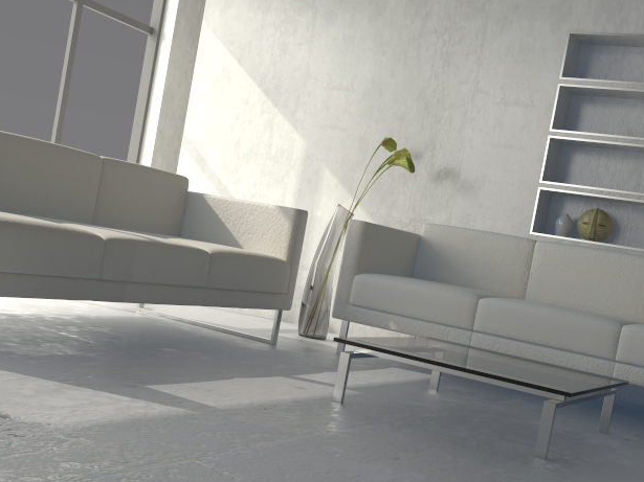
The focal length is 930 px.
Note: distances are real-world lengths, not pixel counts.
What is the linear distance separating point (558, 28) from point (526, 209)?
2.90 feet

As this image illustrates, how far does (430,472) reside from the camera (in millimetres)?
2064

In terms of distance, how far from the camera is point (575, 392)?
2474 millimetres

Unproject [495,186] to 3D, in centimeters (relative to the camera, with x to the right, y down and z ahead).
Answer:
(86, -27, 461)

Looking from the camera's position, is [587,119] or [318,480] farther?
[587,119]

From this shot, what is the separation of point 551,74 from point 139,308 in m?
2.26

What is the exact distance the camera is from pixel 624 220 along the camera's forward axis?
450 cm

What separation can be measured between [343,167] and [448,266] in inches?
36.7

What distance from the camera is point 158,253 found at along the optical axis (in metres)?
3.18

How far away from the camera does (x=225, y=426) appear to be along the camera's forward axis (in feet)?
7.10

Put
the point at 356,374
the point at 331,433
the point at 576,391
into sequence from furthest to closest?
1. the point at 356,374
2. the point at 576,391
3. the point at 331,433

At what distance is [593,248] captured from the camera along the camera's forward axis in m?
4.13

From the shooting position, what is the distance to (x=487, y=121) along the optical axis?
466cm

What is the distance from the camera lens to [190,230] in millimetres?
4220

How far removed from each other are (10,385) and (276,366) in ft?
4.15

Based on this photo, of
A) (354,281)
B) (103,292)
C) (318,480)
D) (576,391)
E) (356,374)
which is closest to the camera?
(318,480)

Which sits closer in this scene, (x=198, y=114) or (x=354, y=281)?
(x=354, y=281)

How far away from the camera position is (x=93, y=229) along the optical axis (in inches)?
122

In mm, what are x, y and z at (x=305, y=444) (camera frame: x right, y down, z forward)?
(-39, 470, 2114)

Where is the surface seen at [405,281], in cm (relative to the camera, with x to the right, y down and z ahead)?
(35, 17, 390)

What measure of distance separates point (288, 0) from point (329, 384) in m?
2.87

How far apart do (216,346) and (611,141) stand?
2113mm

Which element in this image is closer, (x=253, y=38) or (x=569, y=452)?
(x=569, y=452)
